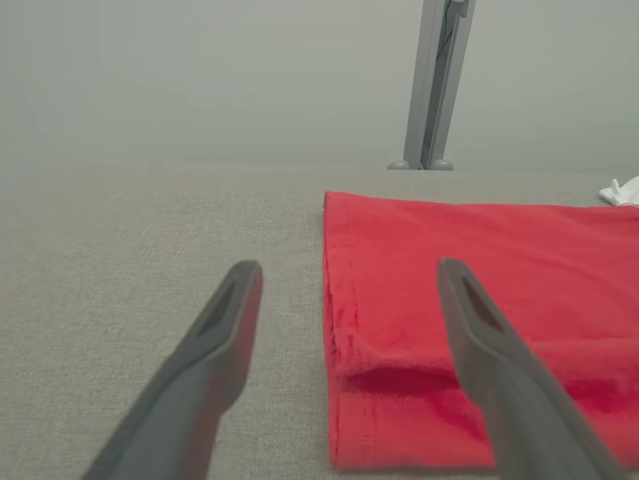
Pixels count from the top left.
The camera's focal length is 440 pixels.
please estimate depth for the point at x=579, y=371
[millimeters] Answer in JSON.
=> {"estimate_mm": 210}
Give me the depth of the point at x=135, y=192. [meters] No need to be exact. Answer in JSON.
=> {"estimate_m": 0.43}
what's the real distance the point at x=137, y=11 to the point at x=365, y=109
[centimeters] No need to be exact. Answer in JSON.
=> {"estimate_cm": 36}
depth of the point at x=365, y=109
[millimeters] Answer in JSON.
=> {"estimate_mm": 707}
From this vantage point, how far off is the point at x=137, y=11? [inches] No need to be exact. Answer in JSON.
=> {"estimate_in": 25}
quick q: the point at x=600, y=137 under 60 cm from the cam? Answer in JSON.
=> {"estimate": false}
